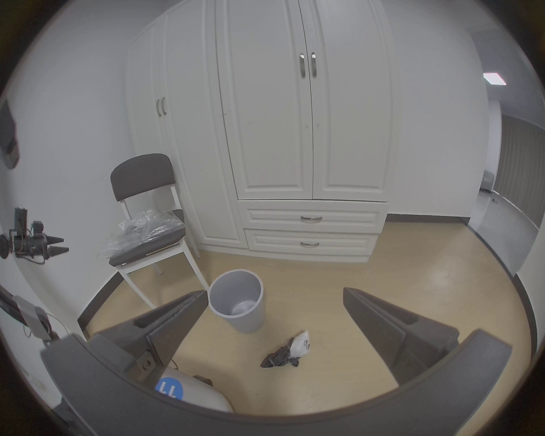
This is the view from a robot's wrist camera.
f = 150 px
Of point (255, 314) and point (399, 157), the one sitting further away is point (399, 157).
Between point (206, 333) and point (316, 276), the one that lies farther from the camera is point (316, 276).
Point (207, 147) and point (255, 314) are 0.793 m apart.
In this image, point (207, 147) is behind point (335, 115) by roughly 0.180 m.
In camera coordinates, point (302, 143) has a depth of 0.588 m.
